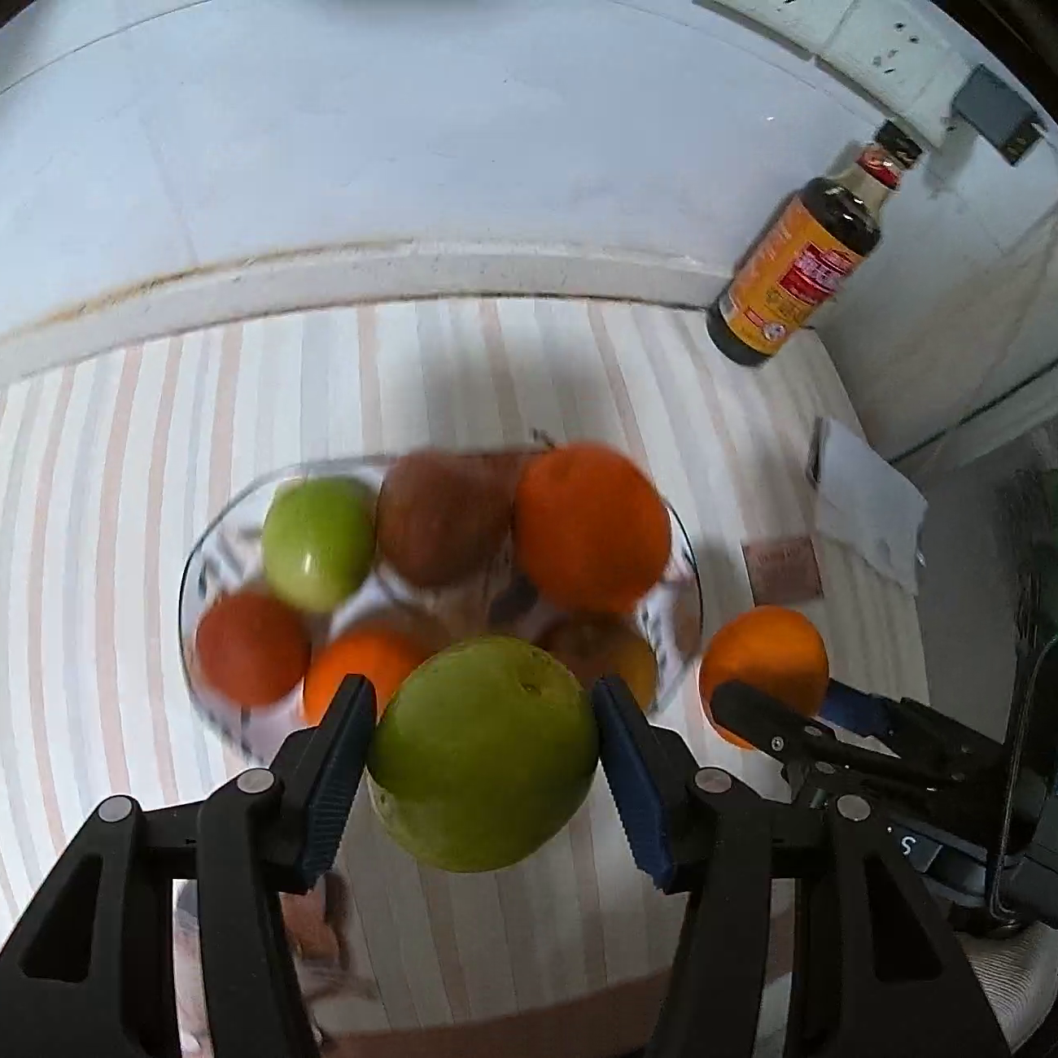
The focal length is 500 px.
From the camera's view, does the bottle sit to the right or to the left of the brown fruit @ (x=443, y=504)?
Options: left | right
right
Would the robot find the brown fruit @ (x=443, y=504) narrow enough for its fingers, which open to 0.03 m?
Options: Yes | No
No
Which horizontal direction does the green apple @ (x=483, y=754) take toward the bottle in this image, right or left?
Options: left | right
right
